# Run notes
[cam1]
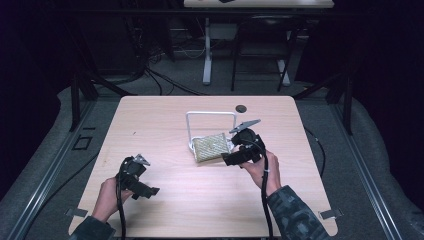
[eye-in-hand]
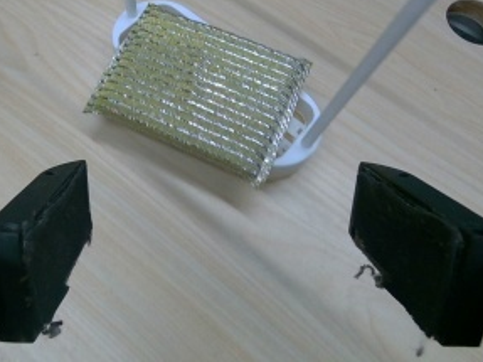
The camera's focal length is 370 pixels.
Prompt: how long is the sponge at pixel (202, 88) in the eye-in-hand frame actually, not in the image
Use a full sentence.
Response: The longest side of the sponge at pixel (202, 88) in the eye-in-hand frame is approximately 12.1 centimetres.

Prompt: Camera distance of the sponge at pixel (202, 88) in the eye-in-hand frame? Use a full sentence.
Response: From the lens, the sponge at pixel (202, 88) in the eye-in-hand frame is about 23.2 centimetres away.

